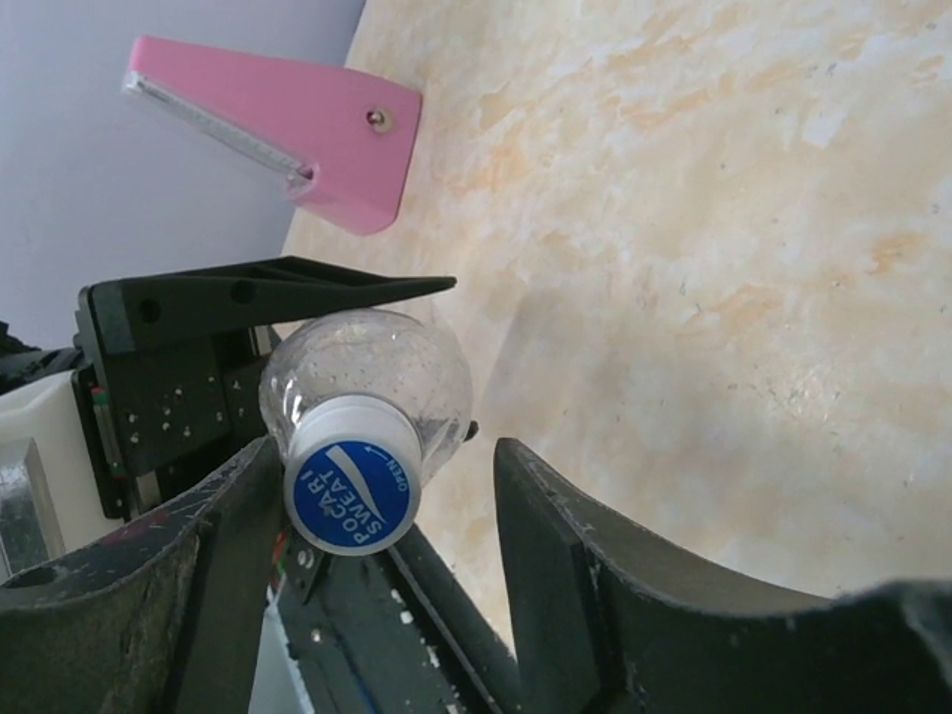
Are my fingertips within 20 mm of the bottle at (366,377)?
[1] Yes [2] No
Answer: 2
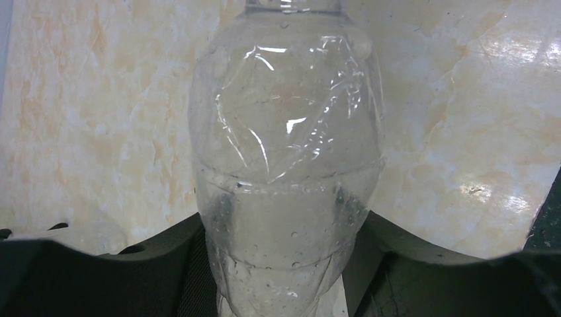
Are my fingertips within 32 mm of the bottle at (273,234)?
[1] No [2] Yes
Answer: 1
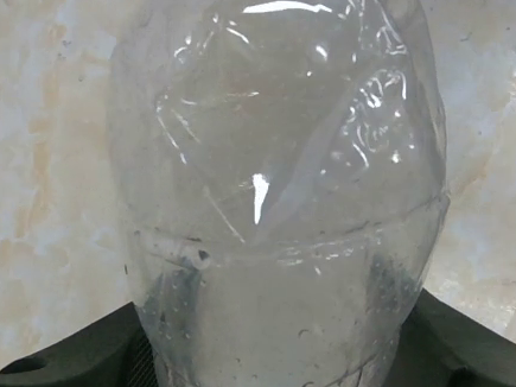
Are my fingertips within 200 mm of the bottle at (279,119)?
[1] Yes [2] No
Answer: 1
